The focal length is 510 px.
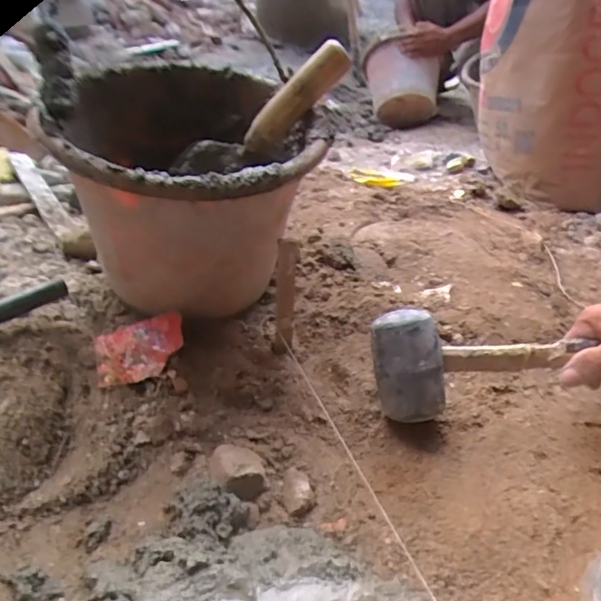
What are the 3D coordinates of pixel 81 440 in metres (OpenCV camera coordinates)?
(-0.181, 0.116, 0.427)

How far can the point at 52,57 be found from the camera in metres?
0.418

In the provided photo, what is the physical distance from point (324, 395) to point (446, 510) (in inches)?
5.77

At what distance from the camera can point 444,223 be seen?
0.733 meters

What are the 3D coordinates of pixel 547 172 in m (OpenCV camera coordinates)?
(0.421, -0.219, 0.877)

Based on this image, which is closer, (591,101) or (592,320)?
(592,320)

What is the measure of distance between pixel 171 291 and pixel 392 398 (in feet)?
0.767

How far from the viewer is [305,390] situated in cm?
48.5

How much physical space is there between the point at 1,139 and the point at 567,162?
1.039 meters

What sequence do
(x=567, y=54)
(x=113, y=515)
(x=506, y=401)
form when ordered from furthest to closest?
(x=567, y=54) > (x=506, y=401) > (x=113, y=515)

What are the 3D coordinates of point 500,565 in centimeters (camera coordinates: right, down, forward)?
(14.4, 19.1, 37.0)

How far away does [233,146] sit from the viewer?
1.853ft

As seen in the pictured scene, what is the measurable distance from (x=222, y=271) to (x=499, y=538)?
0.325 m

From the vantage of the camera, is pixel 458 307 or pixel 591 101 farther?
pixel 591 101

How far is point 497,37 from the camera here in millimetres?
886

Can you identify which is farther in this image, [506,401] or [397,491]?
[506,401]

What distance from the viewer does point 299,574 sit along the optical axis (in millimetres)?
314

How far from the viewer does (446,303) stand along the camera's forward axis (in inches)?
22.74

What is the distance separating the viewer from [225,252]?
0.478 metres

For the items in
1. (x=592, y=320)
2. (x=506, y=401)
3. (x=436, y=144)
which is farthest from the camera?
(x=436, y=144)

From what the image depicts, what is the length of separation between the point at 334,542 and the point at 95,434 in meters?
0.212

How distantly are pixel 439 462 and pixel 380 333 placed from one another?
0.391 ft

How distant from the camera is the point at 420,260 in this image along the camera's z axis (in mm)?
645
